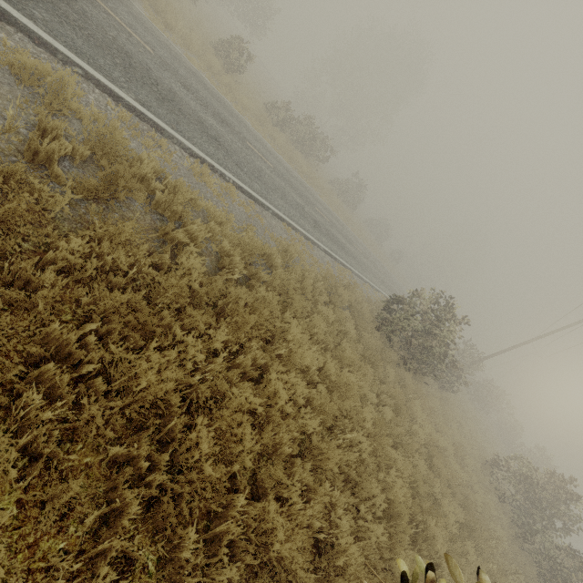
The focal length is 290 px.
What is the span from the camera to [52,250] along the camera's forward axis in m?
3.30

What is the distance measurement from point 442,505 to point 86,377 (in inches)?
346

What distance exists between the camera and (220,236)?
21.0 ft

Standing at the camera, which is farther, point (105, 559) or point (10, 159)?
point (10, 159)

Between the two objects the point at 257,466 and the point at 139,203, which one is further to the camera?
the point at 139,203

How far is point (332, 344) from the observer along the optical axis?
25.8 feet

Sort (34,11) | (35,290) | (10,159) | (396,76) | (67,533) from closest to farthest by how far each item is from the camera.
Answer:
(67,533) < (35,290) < (10,159) < (34,11) < (396,76)

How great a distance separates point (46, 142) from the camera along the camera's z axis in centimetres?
359

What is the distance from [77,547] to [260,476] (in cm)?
217

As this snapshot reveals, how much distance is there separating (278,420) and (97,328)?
9.06 ft

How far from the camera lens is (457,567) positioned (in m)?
1.29

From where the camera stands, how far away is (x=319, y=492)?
4.25 metres

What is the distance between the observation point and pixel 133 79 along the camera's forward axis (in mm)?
6574

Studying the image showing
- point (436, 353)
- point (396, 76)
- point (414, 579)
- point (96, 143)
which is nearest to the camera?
point (414, 579)

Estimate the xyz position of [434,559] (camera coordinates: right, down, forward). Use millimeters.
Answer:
(3011, 5630, 6117)

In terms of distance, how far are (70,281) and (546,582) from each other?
18630 millimetres

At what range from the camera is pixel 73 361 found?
2.79 m

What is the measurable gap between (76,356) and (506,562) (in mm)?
14677

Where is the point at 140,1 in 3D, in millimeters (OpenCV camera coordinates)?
(-5911, -11376, 11430)

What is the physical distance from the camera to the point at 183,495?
297 centimetres

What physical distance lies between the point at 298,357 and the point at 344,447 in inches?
89.0

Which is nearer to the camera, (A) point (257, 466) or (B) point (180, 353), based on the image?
(B) point (180, 353)

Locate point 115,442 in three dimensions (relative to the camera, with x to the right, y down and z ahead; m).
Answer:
(-1.73, 1.48, 2.86)
